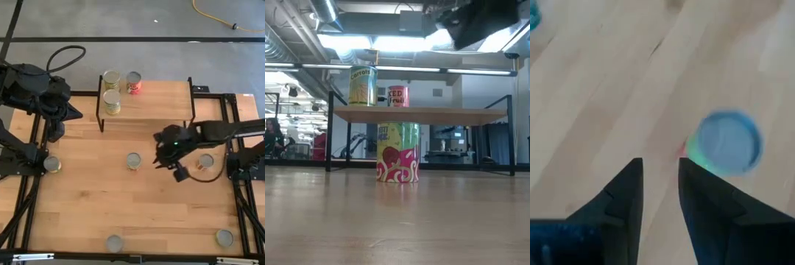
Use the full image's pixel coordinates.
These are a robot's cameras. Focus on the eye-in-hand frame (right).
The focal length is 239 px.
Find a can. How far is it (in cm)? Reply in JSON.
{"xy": [729, 143], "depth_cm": 22.6}
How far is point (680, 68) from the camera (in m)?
0.342
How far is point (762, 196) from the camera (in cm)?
29.1
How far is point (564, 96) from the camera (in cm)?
31.5
